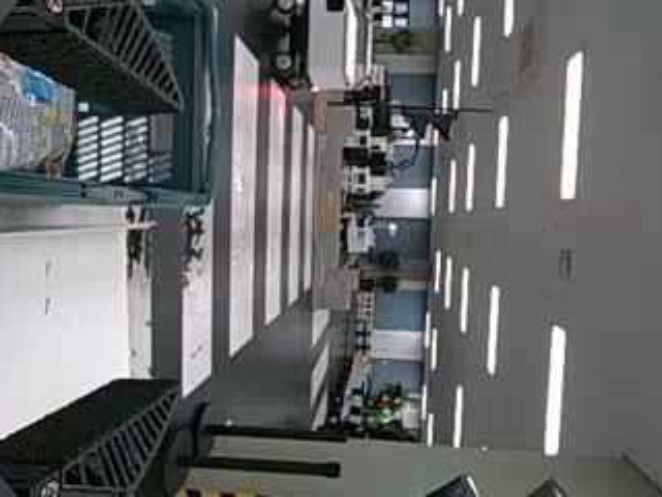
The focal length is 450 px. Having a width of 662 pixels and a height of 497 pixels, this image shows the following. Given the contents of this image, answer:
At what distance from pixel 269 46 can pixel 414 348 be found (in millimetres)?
10755

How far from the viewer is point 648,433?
8.390 ft

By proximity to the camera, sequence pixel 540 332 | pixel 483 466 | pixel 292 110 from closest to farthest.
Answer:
pixel 483 466 < pixel 540 332 < pixel 292 110

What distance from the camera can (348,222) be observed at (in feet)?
29.433

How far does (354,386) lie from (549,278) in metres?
6.870

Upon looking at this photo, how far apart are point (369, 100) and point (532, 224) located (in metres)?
4.741

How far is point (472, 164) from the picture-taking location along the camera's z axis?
8264 millimetres

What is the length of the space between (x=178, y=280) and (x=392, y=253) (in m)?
11.034

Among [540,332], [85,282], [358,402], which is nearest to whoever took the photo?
[85,282]

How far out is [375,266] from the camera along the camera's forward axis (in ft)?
43.454

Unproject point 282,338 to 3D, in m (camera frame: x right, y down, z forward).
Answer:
(-0.508, 0.956, 4.794)

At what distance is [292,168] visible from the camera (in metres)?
5.028

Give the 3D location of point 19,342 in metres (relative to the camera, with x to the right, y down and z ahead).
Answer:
(-0.293, 0.089, 0.434)

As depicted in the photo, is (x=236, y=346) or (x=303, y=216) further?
(x=303, y=216)

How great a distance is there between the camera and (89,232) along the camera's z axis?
1.732ft

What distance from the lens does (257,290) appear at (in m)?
3.861

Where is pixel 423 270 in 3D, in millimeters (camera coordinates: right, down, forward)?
(2715, 640, 13093)

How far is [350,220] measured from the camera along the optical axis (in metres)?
8.963

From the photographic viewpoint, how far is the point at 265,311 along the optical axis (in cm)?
413.0

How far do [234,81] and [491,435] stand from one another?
5659 millimetres

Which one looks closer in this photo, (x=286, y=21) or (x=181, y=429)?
(x=181, y=429)

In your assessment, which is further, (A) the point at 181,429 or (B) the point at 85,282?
(A) the point at 181,429

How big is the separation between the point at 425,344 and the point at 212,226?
442.16 inches
